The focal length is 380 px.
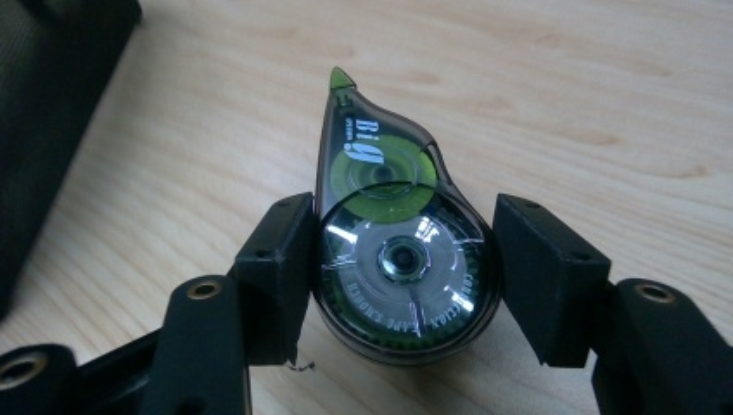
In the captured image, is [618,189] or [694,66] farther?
[694,66]

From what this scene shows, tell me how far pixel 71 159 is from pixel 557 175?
0.21 meters

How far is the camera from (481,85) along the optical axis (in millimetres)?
185

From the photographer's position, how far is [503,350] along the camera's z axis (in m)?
0.12

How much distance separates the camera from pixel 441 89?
18.5 cm

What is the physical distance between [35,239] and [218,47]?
5.24 inches

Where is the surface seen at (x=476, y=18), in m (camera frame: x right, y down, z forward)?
(0.065, -0.110, 0.219)

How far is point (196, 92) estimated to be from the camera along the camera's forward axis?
0.638 feet

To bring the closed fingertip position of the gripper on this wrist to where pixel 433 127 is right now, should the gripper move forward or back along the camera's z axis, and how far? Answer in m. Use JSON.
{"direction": "forward", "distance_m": 0.059}

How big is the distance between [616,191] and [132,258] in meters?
0.19

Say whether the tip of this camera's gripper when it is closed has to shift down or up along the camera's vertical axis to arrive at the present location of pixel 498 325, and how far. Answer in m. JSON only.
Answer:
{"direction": "down", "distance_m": 0.032}

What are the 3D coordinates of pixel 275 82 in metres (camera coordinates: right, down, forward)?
(-0.047, -0.065, 0.195)

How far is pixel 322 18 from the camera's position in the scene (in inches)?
8.95

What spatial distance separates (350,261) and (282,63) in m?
0.16

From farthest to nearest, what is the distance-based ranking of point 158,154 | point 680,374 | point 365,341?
point 158,154, point 365,341, point 680,374

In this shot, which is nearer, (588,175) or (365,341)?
(365,341)

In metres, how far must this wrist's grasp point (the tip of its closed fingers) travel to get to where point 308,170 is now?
0.06

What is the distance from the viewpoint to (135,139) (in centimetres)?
17.7

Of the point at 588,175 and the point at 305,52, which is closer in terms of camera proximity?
the point at 588,175

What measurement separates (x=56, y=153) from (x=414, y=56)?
0.18 meters

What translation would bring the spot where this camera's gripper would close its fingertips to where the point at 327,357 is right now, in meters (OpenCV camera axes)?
(-0.021, 0.041, 0.006)

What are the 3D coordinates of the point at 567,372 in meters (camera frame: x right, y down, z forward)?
(0.061, 0.050, 0.112)

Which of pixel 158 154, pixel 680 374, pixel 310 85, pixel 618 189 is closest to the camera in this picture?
pixel 680 374

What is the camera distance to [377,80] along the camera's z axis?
19.2cm

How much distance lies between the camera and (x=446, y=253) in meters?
0.08

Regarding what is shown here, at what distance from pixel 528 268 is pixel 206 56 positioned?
8.15 inches

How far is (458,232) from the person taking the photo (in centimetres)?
8.4
